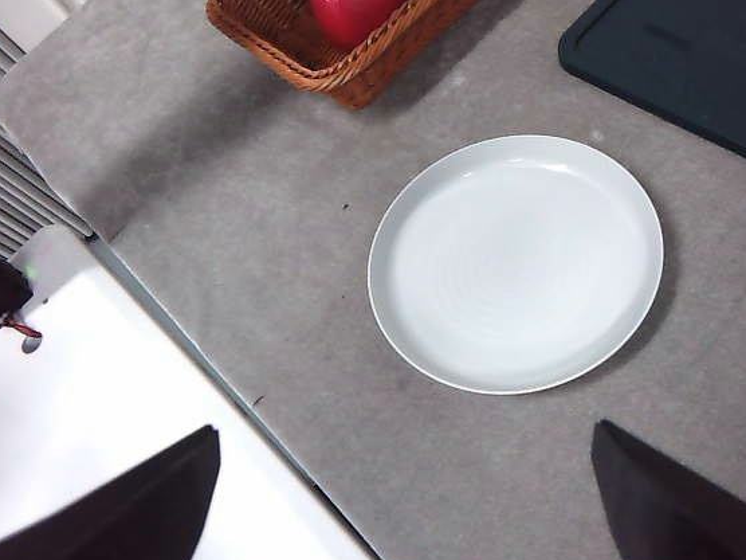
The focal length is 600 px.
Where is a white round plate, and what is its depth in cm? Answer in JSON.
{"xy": [517, 258], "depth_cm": 39.5}
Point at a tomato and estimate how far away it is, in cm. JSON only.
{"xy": [349, 6], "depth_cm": 47.9}
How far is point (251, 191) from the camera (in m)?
0.498
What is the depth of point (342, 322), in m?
0.418
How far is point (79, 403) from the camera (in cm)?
45.5
